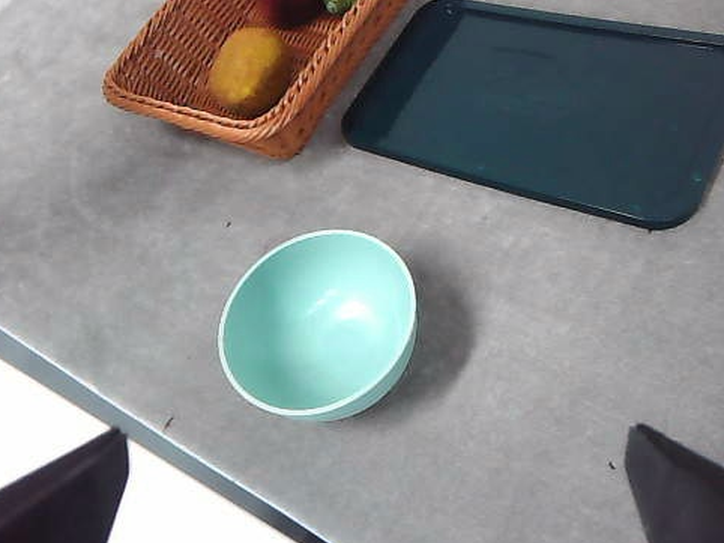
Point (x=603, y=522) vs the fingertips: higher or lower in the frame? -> lower
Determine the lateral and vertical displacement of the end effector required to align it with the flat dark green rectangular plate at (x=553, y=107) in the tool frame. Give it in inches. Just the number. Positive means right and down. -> 4.9, -0.6
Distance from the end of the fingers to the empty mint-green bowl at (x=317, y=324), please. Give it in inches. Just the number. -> 12.6
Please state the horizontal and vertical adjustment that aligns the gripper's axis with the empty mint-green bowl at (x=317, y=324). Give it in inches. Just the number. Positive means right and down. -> -1.5, 4.4
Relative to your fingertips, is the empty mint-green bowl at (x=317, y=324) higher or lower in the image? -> higher
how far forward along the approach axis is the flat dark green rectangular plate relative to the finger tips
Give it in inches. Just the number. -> 15.4
